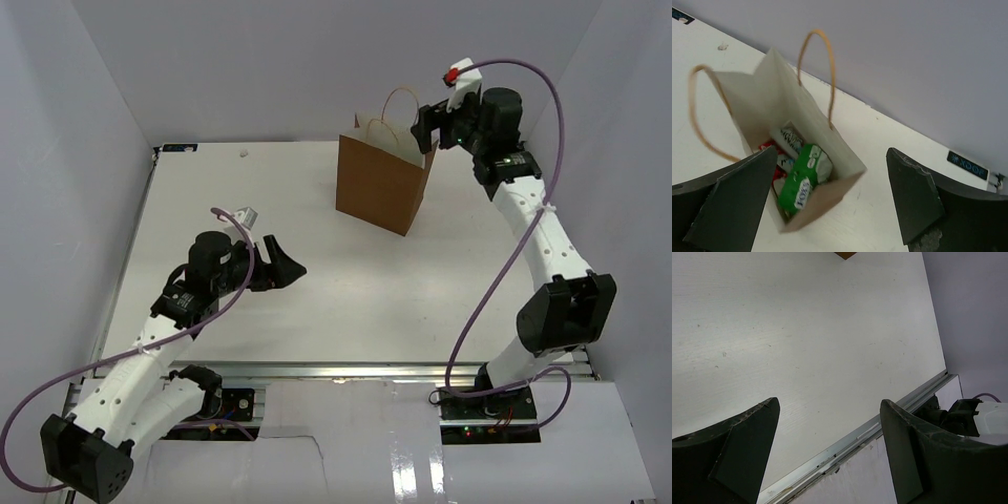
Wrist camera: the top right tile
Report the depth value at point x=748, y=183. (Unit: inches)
4.1
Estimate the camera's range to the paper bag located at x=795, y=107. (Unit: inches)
14.0
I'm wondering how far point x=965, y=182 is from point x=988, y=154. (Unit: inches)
3.5
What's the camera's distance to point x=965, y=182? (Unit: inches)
20.2
